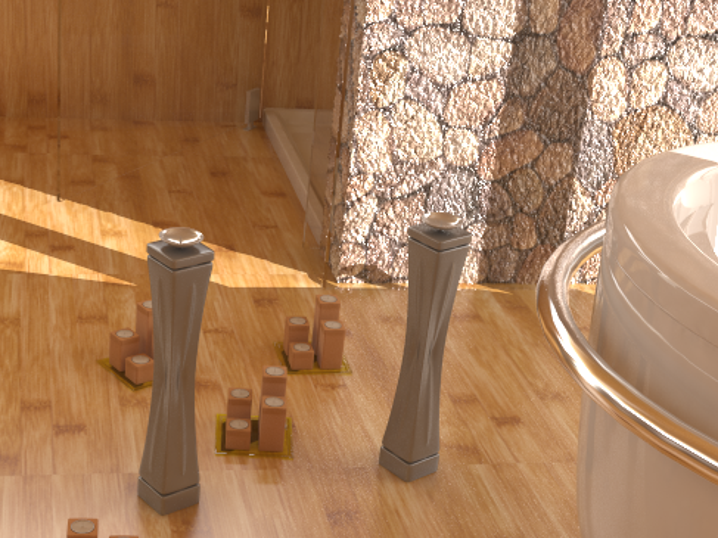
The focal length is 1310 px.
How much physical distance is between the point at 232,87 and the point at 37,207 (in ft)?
2.74

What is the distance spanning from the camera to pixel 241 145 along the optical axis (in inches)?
154

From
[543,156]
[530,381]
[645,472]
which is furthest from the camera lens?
[543,156]

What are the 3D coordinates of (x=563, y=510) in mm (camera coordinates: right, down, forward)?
(351, 416, 2272)

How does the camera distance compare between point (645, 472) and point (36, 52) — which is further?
point (36, 52)

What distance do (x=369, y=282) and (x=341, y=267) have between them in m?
0.08

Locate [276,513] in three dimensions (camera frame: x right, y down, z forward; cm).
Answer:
(-14, 41, 217)

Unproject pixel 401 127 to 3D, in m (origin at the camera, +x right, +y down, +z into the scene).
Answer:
(0.09, -0.31, 2.89)

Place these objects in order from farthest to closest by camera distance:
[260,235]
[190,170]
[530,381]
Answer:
[190,170], [260,235], [530,381]

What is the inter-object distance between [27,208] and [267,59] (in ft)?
3.52

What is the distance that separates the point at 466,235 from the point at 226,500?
0.60m

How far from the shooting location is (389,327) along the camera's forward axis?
286 centimetres

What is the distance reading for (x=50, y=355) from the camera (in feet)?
8.47

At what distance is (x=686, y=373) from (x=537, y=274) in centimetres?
167

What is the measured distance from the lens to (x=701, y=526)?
58.4 inches

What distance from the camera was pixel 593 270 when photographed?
315 centimetres

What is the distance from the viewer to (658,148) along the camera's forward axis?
10.0 feet

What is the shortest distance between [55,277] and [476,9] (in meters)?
1.10

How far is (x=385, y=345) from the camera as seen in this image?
2.78 metres

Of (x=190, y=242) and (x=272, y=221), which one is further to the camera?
(x=272, y=221)

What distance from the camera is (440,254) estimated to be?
213 centimetres

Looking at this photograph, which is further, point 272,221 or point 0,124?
point 0,124

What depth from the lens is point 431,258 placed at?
214 centimetres
